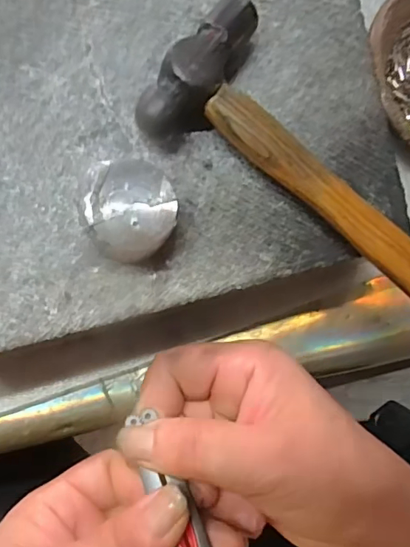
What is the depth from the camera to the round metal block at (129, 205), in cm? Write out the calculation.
Edges: (129, 158), (129, 264)
True size across the view: about 4.1 cm
Apparent size = 264 - 158 = 106 px
Focal length: about 480 px
Depth = focal length * true size / apparent size = 480 * 4.1 / 106 = 18.6 cm
